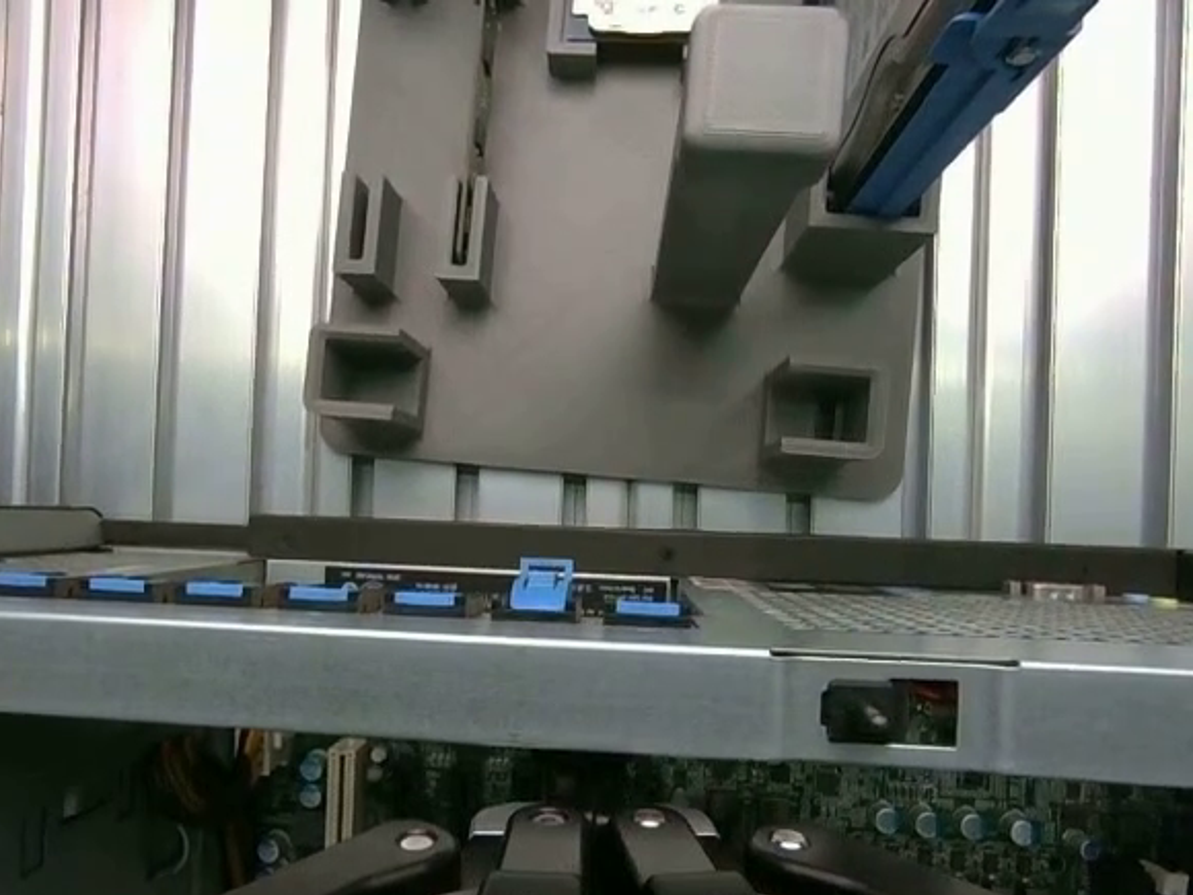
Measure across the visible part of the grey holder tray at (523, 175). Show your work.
Physical span: about 20.6 cm
Opposite edges: (339, 214), (921, 288)
Span in pixels = sqrt((921 - 339)^2 + (288 - 214)^2) = 587 px
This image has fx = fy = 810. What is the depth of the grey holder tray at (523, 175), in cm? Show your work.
Depth = focal length * physical span / span in pixels = 810 * 20.6 / 587 = 28.4 cm
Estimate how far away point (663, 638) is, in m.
0.13
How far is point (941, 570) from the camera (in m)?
0.27
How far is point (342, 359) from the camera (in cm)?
27.9
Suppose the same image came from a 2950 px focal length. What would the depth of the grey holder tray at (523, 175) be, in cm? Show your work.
Depth = focal length * physical span / span in pixels = 2950 * 20.6 / 587 = 103.5 cm
